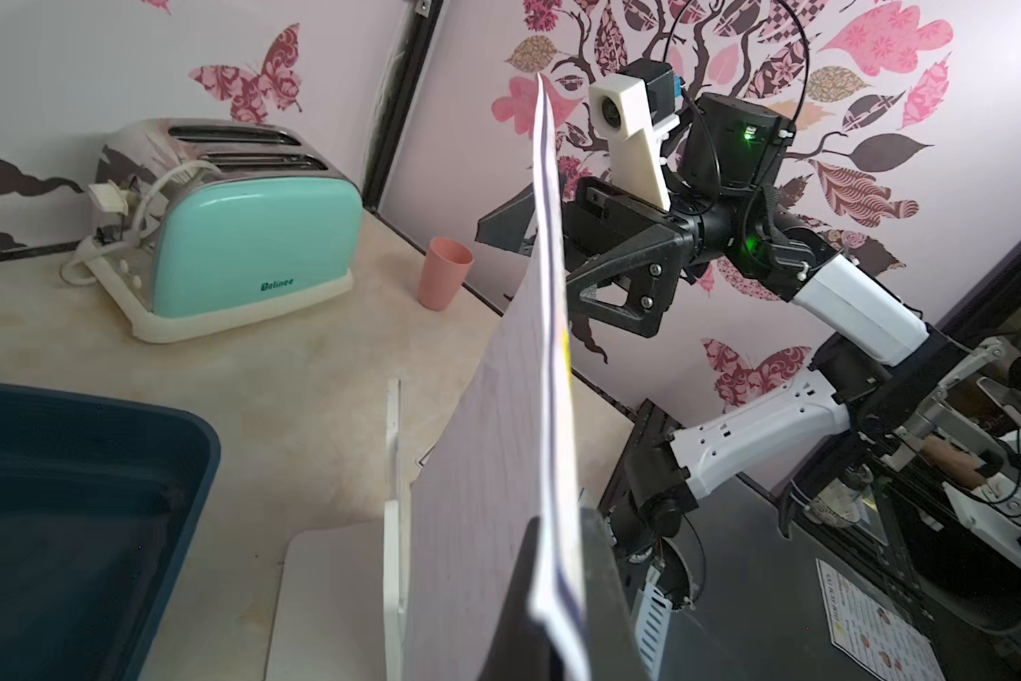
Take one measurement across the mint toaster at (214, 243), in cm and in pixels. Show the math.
True size ≈ 24.2 cm
Edge pixels: (211, 332), (219, 121)
Size in pixels = √((219 − 211)² + (332 − 121)²) = 211 px
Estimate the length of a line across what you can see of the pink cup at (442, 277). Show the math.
True size ≈ 12.0 cm
Edge pixels: (431, 309), (455, 241)
Size in pixels = √((455 − 431)² + (309 − 241)²) = 72 px
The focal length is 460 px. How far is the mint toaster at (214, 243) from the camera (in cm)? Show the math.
Depth = focal length × true size ÷ size in pixels = 460 × 24.2 ÷ 211 = 52.8 cm
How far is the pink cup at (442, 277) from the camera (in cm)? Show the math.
Depth = focal length × true size ÷ size in pixels = 460 × 12.0 ÷ 72 = 76.7 cm
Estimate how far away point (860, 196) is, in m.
0.697
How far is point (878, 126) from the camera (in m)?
0.668
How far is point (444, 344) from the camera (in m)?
0.763
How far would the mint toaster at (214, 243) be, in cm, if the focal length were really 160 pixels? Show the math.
Depth = focal length × true size ÷ size in pixels = 160 × 24.2 ÷ 211 = 18.4 cm
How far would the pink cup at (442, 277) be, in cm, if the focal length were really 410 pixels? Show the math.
Depth = focal length × true size ÷ size in pixels = 410 × 12.0 ÷ 72 = 68.3 cm
